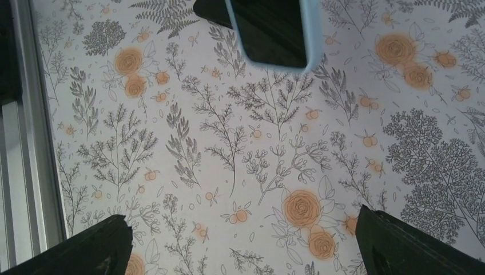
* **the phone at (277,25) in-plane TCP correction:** right 1.6 cm / up 7.0 cm
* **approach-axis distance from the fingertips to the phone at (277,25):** 9.1 cm
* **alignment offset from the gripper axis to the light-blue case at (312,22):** right 3.4 cm / up 7.2 cm
